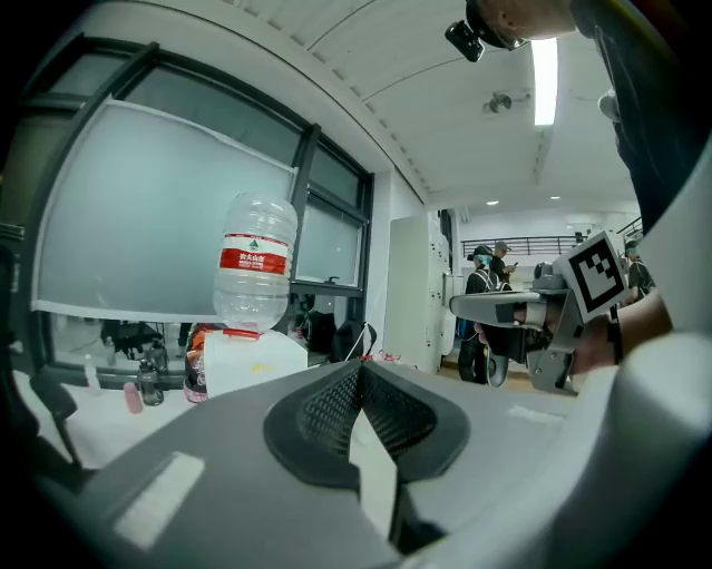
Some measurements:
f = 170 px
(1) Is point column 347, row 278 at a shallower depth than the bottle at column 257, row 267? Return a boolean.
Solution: false
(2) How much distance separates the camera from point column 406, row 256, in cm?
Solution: 152 centimeters
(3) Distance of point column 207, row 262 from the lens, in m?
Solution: 0.80 meters
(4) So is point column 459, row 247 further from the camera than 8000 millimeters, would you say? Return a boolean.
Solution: false
